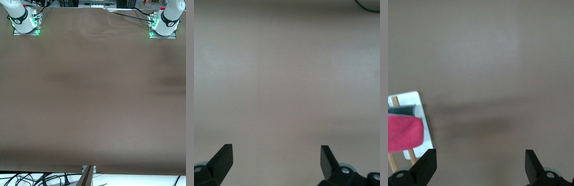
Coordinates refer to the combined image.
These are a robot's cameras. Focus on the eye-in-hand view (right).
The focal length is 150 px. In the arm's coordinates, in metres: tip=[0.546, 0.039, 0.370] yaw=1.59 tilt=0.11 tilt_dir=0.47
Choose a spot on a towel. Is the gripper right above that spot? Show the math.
Towel: at (393, 133)
Where the gripper would land: (483, 93)
Gap right in the picture ~ -0.241 m
Gap up in the picture ~ -0.078 m
Picture right, in the arm's axes = (cos(yaw), sin(yaw)) = (cos(1.59), sin(1.59)) = (-0.019, 1.000)
Picture up, in the arm's axes = (-sin(yaw), cos(yaw)) = (-1.000, -0.019)
Move = gap right * picture right + gap up * picture up = -0.241 * (-0.019, 1.000) + (-0.078) * (-1.000, -0.019) = (0.083, -0.240) m
New position = tip + move = (0.546, 0.039) + (0.083, -0.240) = (0.629, -0.201) m
Length of the move = sqrt(0.083**2 + (-0.240)**2) = 0.254 m
Lined up (within 0.02 m)? 0.254 >= 0.02, so no
